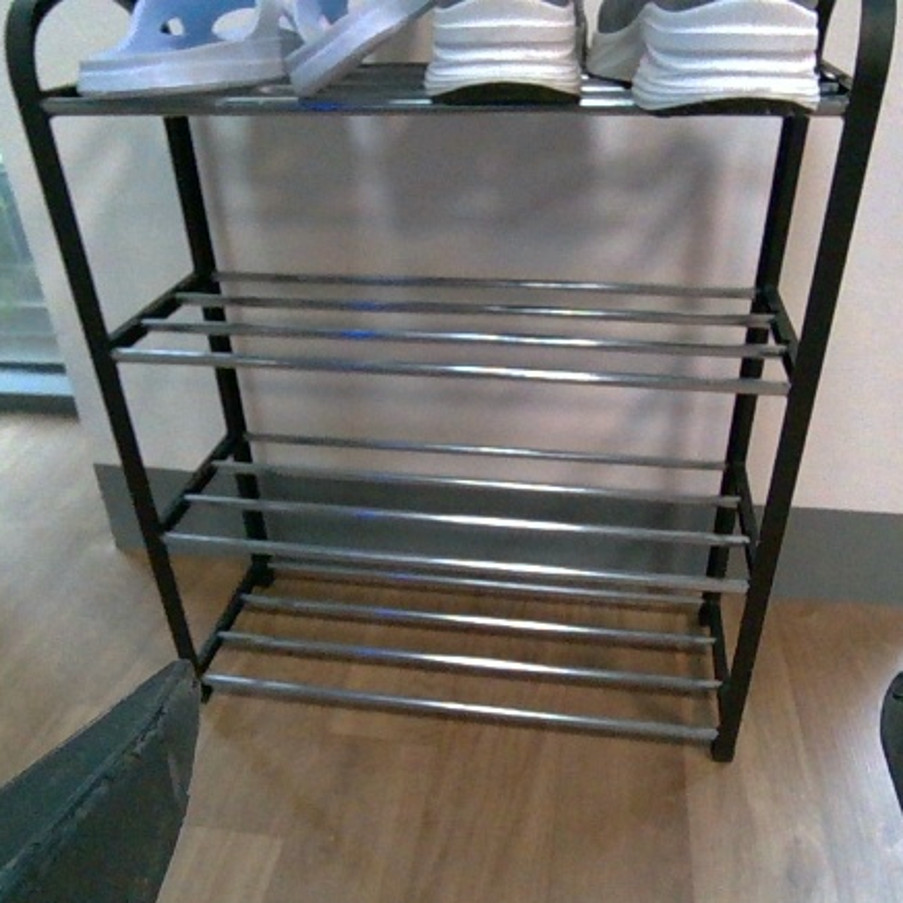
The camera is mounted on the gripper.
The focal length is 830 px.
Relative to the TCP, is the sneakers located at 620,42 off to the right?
Yes

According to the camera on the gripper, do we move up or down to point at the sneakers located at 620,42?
Up

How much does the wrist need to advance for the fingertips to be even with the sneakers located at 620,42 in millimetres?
Approx. 435 millimeters

